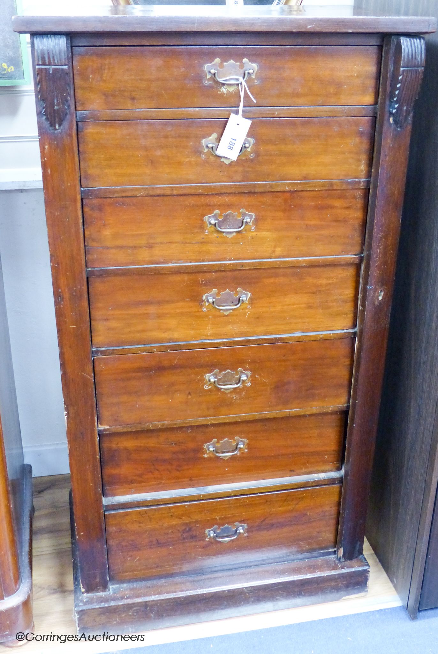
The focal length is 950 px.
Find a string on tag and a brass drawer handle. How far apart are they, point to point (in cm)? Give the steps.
String on tag: pixel (241, 91), depth ≈ 144.5 cm
Brass drawer handle: pixel (230, 72), depth ≈ 143.4 cm
Offset across the image ≈ 3.1 cm
Depth offset = 144.5 - 143.4 = 1.1 cm
Straight-line distance = √(offset across the image² + depth offset²) = √(3.1² + 1.1²) = 3.3 cm
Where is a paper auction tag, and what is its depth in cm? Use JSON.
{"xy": [233, 137], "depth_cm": 146.4}
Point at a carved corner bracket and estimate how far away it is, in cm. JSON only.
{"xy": [52, 78], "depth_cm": 138.5}
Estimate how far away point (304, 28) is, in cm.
141.3
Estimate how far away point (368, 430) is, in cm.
171.1
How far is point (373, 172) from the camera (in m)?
1.541
